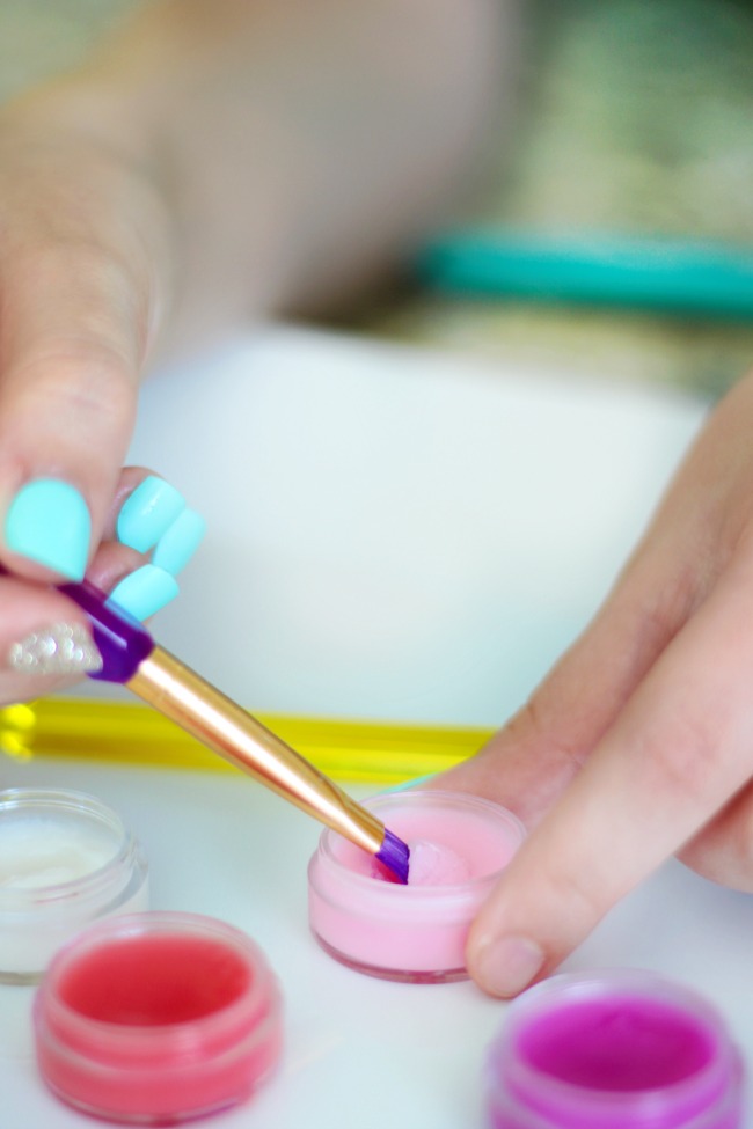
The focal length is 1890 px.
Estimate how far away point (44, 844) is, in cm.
25.3
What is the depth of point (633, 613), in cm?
26.6
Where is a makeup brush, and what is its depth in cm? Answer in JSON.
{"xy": [226, 726], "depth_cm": 23.1}
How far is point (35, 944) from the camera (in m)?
0.234
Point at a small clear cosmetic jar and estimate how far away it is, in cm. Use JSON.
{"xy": [429, 894], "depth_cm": 23.4}
